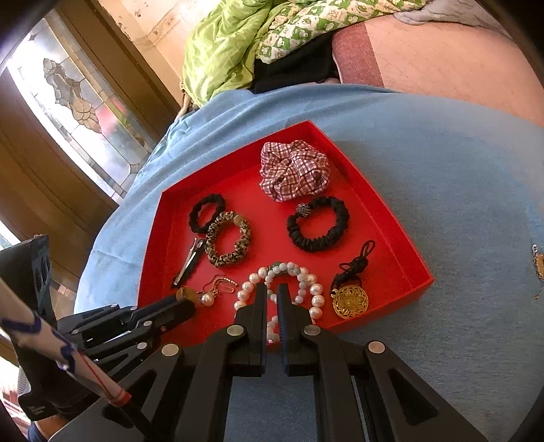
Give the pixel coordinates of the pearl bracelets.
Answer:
(301,284)

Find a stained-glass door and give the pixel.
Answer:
(78,101)

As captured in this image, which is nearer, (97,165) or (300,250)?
(300,250)

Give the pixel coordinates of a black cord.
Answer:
(355,265)

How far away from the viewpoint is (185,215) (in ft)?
0.905

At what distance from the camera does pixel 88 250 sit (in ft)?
2.194

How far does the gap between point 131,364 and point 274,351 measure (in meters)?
0.095

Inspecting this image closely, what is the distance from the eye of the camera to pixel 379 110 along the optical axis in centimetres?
25.8

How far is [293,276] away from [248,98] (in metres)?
0.478

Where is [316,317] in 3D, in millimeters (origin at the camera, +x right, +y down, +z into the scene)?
(33, 57, 132)

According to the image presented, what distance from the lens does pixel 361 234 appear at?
160 millimetres

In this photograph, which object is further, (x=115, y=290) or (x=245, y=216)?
(x=115, y=290)

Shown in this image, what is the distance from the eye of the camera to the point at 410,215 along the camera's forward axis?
0.494 feet

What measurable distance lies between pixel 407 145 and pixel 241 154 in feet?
0.706

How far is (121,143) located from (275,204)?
93.2 centimetres

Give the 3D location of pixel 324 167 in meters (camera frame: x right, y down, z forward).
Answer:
(0.051, -0.061, 0.179)

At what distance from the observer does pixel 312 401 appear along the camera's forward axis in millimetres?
104

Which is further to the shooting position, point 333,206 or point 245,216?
point 245,216

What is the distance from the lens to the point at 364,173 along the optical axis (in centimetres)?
19.9

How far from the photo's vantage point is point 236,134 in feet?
1.201
